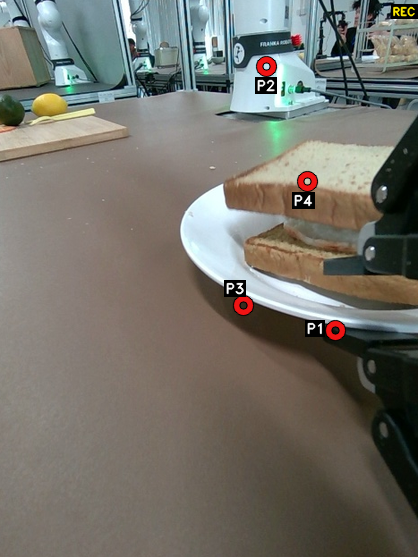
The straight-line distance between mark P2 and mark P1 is 70 cm.
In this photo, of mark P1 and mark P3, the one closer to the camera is mark P1.
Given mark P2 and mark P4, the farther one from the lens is mark P2.
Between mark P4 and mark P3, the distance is 8 cm.
